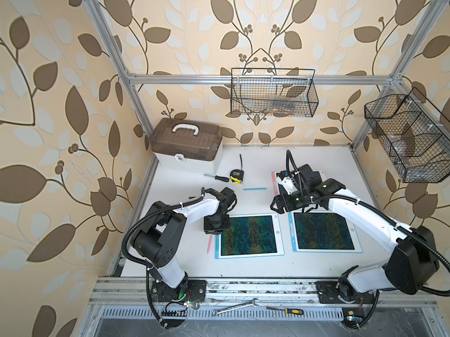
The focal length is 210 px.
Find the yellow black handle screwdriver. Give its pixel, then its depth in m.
(287, 311), 0.712 m
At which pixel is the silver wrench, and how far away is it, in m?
(236, 308), 0.723 m
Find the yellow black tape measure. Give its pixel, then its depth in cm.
(236, 176), 106.7 cm
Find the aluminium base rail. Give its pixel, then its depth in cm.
(224, 299), 74.6 cm
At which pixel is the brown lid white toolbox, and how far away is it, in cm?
(195, 146), 94.5 cm
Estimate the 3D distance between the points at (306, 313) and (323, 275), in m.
0.155
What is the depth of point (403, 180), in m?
0.688
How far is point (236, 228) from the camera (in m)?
0.912
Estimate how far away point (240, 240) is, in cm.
88.1
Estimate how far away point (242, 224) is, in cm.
92.4
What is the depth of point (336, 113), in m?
1.088
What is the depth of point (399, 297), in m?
0.753
